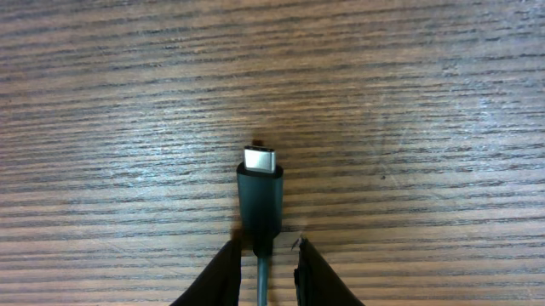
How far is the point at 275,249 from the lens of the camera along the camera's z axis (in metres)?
0.10

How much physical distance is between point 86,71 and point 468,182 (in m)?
0.10

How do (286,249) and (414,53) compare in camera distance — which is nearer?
(414,53)

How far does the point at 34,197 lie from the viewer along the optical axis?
0.289 ft

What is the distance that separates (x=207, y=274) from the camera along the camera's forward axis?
0.223ft

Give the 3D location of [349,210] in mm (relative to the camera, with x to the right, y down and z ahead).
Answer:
(24, 18, 84)

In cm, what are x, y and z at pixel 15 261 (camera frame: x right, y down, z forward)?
(-10.0, 4.3, 10.8)

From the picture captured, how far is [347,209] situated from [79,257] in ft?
0.33

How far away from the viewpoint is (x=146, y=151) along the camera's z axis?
7.6 cm

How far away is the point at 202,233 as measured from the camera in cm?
9.3

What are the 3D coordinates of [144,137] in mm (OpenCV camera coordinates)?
(-33, -4, 73)

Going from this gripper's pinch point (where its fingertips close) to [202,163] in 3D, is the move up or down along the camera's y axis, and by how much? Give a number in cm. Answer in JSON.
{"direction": "up", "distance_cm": 3.2}

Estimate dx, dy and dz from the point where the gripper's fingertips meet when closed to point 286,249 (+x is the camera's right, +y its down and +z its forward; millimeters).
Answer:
(6, -1, 1)

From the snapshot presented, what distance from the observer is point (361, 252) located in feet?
0.31

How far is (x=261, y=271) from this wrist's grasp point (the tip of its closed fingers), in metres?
0.009

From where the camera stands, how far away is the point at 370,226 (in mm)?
87

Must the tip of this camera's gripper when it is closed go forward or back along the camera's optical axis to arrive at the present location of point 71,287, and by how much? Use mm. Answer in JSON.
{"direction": "forward", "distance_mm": 22}

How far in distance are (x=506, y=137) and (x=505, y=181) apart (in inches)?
0.59

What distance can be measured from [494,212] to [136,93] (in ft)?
0.35

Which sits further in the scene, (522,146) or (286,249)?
(286,249)

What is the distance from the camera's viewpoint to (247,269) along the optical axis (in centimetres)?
10.3

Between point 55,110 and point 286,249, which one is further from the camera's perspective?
point 286,249

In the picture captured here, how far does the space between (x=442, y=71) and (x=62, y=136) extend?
0.316 feet

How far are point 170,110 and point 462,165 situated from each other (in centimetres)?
7.8

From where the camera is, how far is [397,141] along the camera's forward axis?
0.07 m
